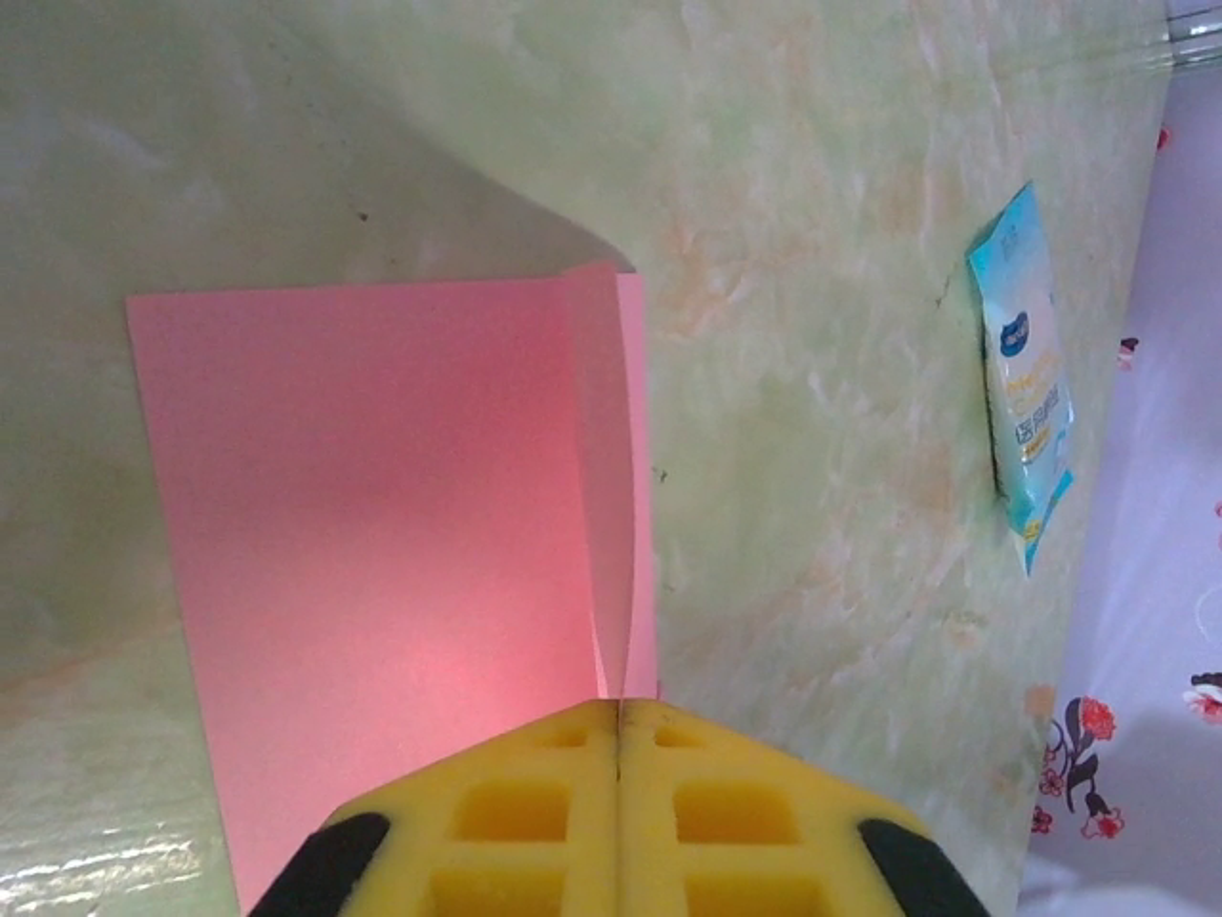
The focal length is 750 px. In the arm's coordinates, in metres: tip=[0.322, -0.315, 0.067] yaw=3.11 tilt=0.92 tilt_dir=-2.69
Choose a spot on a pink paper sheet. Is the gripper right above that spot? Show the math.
Pink paper sheet: at (388, 516)
Spot straight below the gripper: (398, 605)
Gap right in the image ≈ -0.002 m
Gap up in the image ≈ 0.016 m
Image right, in the arm's axes = (cos(yaw), sin(yaw)) = (cos(3.11), sin(3.11)) = (-1.000, 0.032)
Image up, in the arm's axes = (-sin(yaw), cos(yaw)) = (-0.032, -1.000)
Move = gap right · image right + gap up · image up = -0.002 · (-1.000, 0.032) + 0.016 · (-0.032, -1.000) = (0.001, -0.016) m
New position = tip + move = (0.322, -0.315) + (0.001, -0.016) = (0.323, -0.331) m
Distance to move = √(0.001² + (-0.016)²) = 0.016 m
Lined up (within 0.02 m)? 0.016 < 0.02, so yes
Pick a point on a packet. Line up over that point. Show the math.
Packet: at (1012, 266)
Spot straight below the gripper: (398, 605)
Gap right in the image ≈ 0.304 m
Gap up in the image ≈ 0.086 m
Image right, in the arm's axes = (cos(yaw), sin(yaw)) = (cos(3.11), sin(3.11)) = (-1.000, 0.032)
Image up, in the arm's axes = (-sin(yaw), cos(yaw)) = (-0.032, -1.000)
Move = gap right · image right + gap up · image up = 0.304 · (-1.000, 0.032) + 0.086 · (-0.032, -1.000) = (-0.307, -0.076) m
New position = tip + move = (0.322, -0.315) + (-0.307, -0.076) = (0.015, -0.391) m
Distance to move = √((-0.307)² + (-0.076)²) = 0.316 m
Lined up before moving (within 0.02 m)? 0.316 ≥ 0.02, so no
